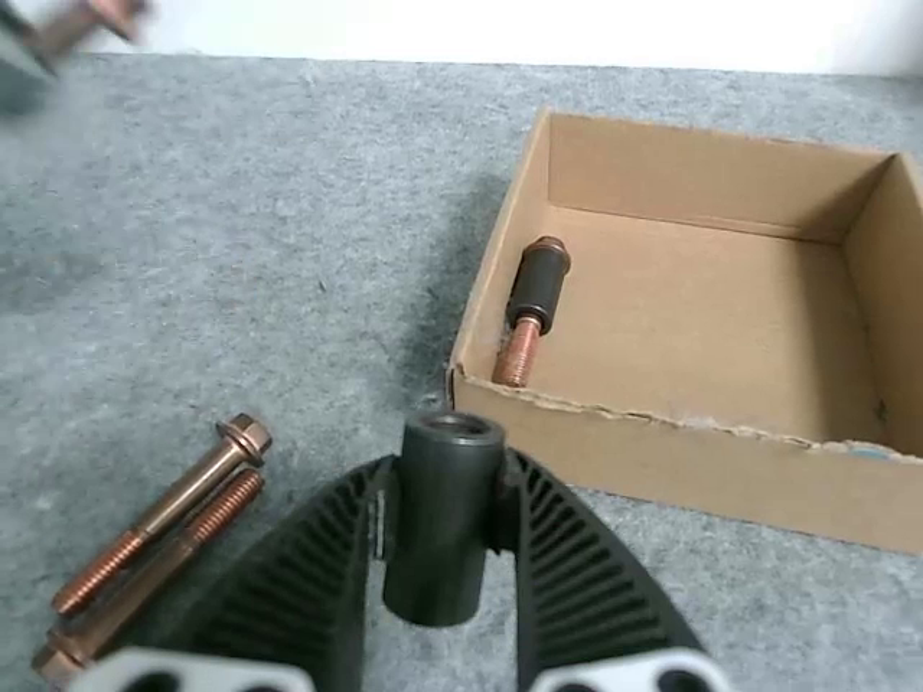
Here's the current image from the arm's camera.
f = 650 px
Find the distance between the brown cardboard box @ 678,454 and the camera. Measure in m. Approximately 0.185 metres.
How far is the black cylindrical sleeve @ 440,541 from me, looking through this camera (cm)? It's roughly 10.9 centimetres from the lens.
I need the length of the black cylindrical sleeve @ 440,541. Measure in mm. I make the black cylindrical sleeve @ 440,541 about 37 millimetres.
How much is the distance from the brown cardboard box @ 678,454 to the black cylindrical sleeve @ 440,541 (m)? ~0.099 metres
